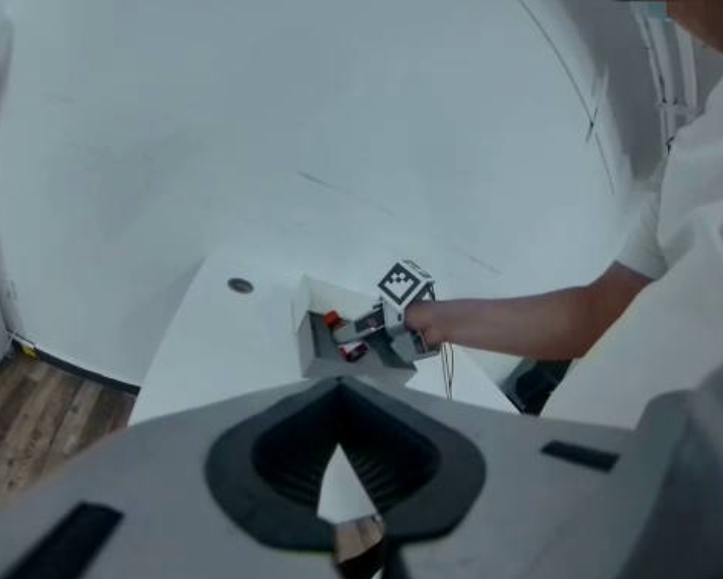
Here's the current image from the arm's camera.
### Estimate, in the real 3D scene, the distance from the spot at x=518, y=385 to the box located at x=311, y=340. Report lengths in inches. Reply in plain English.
It's about 84.9 in.

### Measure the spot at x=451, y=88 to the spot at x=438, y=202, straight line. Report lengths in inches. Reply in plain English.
The distance is about 14.5 in.

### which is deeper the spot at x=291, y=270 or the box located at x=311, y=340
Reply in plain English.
the spot at x=291, y=270

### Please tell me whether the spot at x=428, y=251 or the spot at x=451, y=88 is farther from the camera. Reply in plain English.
Farther: the spot at x=428, y=251

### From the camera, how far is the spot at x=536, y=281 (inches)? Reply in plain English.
About 48.5 in from the camera.

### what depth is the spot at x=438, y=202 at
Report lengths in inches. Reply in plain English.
Estimated at 28.5 in.

